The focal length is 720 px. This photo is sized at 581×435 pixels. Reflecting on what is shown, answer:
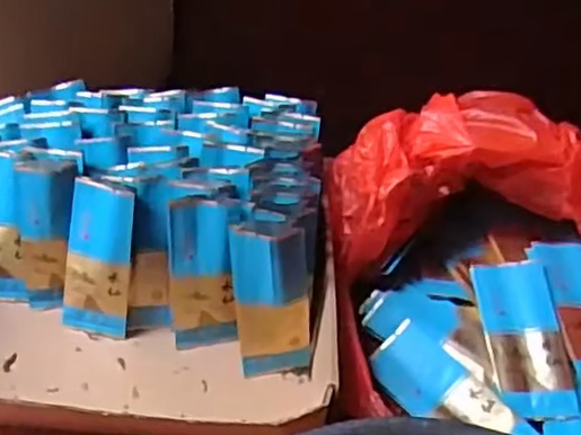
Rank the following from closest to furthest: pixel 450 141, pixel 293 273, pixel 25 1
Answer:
pixel 293 273 < pixel 450 141 < pixel 25 1

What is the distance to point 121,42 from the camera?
32.27 inches

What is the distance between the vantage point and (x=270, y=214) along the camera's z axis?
1.743 ft

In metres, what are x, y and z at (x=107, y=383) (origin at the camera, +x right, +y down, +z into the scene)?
(-0.142, 0.129, 0.550)

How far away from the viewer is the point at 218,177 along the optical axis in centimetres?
57.1

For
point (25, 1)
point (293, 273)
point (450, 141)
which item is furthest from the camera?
point (25, 1)

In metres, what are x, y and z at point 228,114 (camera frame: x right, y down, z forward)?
(-0.056, -0.092, 0.645)

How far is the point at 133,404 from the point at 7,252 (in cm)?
16.8

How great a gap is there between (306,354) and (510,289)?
0.172 meters

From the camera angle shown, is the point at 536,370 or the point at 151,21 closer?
the point at 536,370

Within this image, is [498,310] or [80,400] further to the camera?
[498,310]

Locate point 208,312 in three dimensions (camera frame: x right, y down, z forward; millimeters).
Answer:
(-65, 75, 568)

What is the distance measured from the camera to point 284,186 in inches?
22.26

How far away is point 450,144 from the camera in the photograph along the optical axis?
59.0cm

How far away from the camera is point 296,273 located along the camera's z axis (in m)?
0.528

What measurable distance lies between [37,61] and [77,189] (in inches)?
12.10

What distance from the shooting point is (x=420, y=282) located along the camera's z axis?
623 millimetres

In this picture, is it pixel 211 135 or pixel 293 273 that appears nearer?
pixel 293 273

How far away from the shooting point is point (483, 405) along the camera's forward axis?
1.816 ft

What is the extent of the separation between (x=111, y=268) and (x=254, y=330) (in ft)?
0.400

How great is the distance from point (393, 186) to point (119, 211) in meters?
0.213

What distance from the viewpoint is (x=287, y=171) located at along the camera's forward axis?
57.6 cm

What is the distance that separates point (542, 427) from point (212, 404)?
24.1 centimetres
